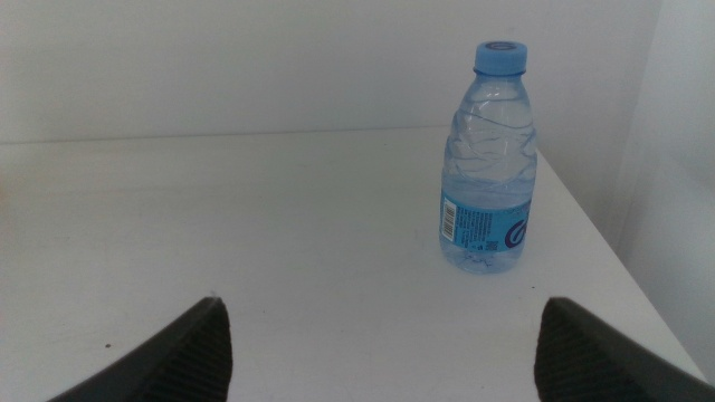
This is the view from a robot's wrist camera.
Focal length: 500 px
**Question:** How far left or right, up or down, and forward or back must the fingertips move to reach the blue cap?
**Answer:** Right: 8.0 centimeters, up: 4.7 centimeters and forward: 22.1 centimeters.

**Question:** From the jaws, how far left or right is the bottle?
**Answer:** Right: 8.3 centimeters.

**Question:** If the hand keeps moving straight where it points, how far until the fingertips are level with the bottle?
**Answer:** 23.2 centimeters.

